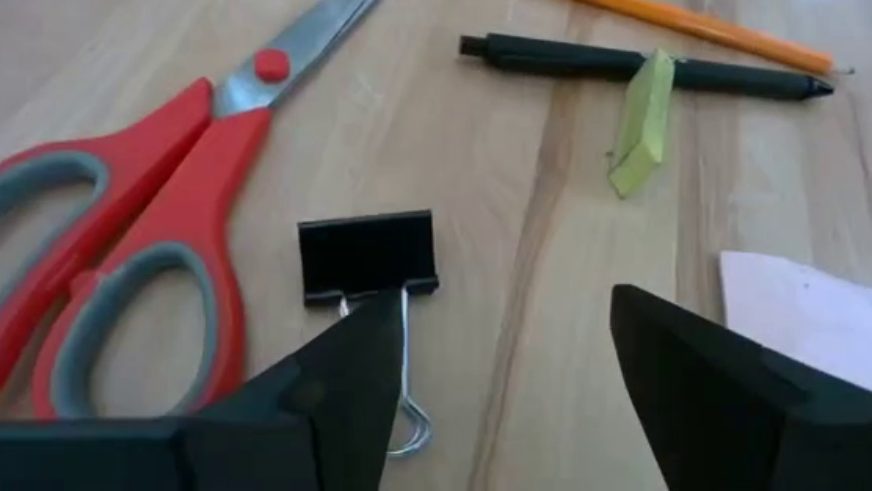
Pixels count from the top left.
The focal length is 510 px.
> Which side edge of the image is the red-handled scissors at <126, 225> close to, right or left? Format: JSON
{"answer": "left"}
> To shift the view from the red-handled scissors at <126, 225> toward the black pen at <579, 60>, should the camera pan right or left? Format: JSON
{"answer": "right"}
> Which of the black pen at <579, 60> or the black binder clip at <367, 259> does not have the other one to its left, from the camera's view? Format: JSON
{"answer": "the black binder clip"}
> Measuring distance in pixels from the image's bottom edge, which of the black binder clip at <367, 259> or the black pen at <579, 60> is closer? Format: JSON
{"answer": "the black binder clip"}
